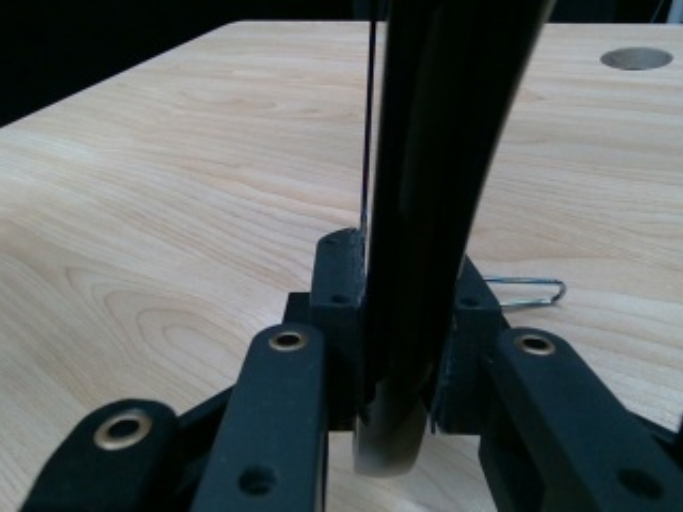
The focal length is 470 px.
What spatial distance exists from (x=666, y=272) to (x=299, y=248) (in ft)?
0.560

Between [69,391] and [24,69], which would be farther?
[24,69]

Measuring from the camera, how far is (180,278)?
0.248m

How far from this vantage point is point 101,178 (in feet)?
1.185

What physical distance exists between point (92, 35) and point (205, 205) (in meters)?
0.807

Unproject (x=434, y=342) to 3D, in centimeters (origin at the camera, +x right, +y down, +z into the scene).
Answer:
(1.6, 1.5, 8.0)

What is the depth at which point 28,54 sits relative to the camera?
0.806 meters

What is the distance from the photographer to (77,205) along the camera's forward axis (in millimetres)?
331

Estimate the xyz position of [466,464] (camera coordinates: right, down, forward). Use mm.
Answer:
(41, 68, 150)

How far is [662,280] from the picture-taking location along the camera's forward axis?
192 mm

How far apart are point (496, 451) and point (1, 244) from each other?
34.7cm

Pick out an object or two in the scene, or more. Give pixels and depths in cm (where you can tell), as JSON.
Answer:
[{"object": "small wire clip", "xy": [528, 291]}, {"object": "tabletop", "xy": [141, 193], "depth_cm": 32.9}, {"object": "dark curved tray", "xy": [440, 193], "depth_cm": 6.2}]

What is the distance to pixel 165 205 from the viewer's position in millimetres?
310

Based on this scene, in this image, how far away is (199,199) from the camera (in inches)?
12.13

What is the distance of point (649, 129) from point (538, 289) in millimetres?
161

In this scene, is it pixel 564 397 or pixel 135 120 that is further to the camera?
pixel 135 120

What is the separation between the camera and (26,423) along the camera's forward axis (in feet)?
0.633

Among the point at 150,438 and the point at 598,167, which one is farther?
the point at 598,167
